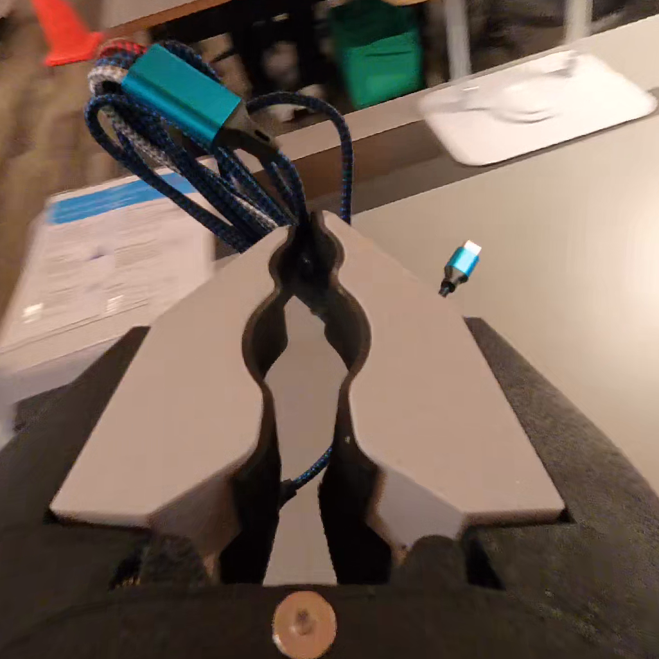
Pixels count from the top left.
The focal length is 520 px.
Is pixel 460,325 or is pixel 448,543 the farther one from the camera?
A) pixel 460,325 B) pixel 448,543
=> A
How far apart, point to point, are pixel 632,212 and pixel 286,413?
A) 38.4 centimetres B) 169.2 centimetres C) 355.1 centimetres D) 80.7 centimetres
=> A
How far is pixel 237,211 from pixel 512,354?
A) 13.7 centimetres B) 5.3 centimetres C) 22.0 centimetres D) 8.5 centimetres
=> D
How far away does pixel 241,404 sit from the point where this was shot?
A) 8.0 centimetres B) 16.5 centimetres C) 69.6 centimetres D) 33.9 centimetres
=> A
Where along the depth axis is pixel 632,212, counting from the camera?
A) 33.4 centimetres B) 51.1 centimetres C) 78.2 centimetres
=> B
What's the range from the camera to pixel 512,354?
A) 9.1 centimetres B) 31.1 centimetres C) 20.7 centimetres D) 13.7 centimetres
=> A
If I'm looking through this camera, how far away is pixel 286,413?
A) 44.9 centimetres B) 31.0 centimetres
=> A
